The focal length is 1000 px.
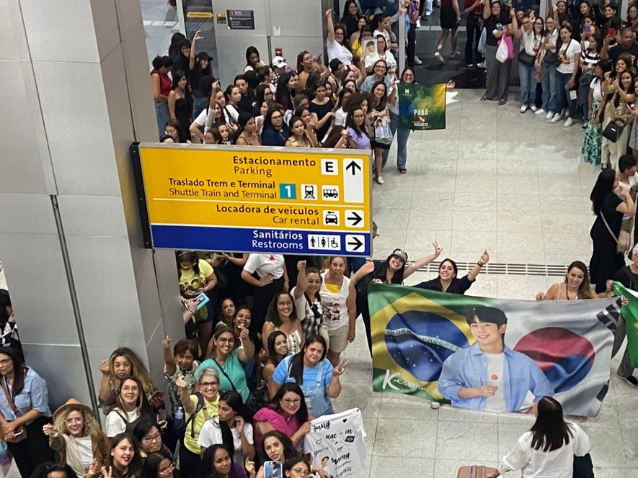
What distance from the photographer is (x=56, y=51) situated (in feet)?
23.6

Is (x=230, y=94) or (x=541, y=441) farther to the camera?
(x=230, y=94)

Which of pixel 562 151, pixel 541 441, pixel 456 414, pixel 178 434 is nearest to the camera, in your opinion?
pixel 541 441

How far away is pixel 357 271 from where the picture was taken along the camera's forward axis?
360 inches

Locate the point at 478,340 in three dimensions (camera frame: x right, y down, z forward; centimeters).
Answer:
(140, 89, 867)

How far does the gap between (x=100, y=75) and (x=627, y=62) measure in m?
8.44

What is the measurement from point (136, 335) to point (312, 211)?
6.06 ft

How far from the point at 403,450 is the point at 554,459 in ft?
7.54

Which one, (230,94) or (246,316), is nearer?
(246,316)

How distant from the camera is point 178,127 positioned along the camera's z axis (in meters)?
11.3

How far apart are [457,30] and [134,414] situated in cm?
1294

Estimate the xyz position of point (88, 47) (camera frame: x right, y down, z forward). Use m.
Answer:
(-1.58, -1.31, 7.14)

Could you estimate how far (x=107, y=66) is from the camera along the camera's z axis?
7.29m

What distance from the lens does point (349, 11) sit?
16.6 m

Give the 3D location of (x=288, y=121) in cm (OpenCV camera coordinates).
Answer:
(-36, -144, 1253)

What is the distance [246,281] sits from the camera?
9326 millimetres

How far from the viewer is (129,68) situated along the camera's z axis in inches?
304

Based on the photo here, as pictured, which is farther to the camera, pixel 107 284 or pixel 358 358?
pixel 358 358

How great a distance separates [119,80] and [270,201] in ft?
4.66

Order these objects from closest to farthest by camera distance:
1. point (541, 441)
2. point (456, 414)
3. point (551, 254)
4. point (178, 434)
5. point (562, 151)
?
1. point (541, 441)
2. point (178, 434)
3. point (456, 414)
4. point (551, 254)
5. point (562, 151)

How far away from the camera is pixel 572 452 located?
6.58 meters

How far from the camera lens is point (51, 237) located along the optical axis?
774 cm

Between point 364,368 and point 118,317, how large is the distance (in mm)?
2782
